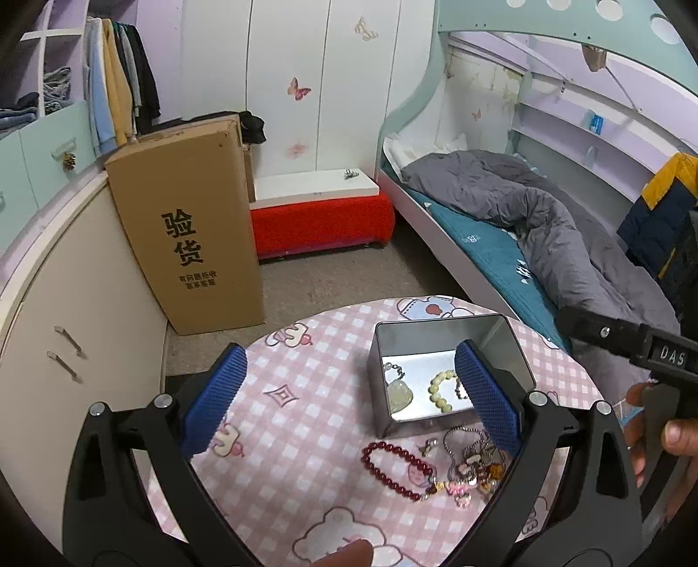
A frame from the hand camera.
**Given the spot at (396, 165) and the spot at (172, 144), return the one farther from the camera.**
The spot at (396, 165)

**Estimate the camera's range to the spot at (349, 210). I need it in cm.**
Roughly 134.8 centimetres

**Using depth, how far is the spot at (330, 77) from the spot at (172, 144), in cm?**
Roughly 98.4 centimetres

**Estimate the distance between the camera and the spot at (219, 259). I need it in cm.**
Roughly 88.4 centimetres

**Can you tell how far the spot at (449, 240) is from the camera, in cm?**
Roughly 106.6 centimetres

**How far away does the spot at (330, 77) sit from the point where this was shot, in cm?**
Roughly 117.3 centimetres

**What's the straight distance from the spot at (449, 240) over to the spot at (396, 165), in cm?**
Roughly 59.0 centimetres

